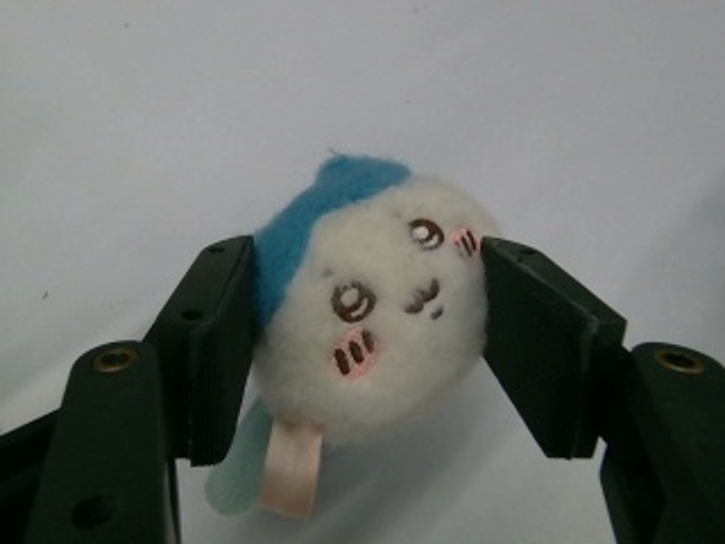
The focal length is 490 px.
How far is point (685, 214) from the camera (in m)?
0.187
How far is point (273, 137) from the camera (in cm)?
18.6
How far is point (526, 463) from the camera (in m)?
0.139
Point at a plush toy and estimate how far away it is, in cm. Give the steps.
Position in the image: (370, 295)
Edges: (258, 327), (467, 368)
Span in the image = sqrt((467 - 258)^2 + (368 - 327)^2) = 213 px
Physical span ≈ 4.0 cm
Distance from the camera = focal length * physical span / span in the image = 490 * 4.0 / 213 = 9.2 cm
